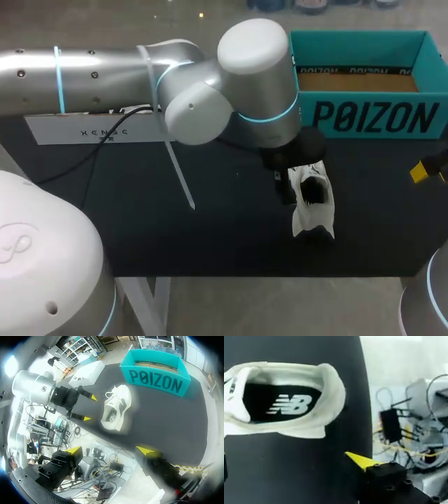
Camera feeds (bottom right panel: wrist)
1. Tell which is farther away: the point at 268,471 or the point at 374,368. Reply in plain English.
The farther one is the point at 374,368.
2. Need to know if the point at 280,464 is further from the camera than the point at 380,353.
no
3. From the camera's point of view, which is nearer: the point at 269,425 or the point at 303,503? Reply in plain English.
The point at 269,425 is closer to the camera.
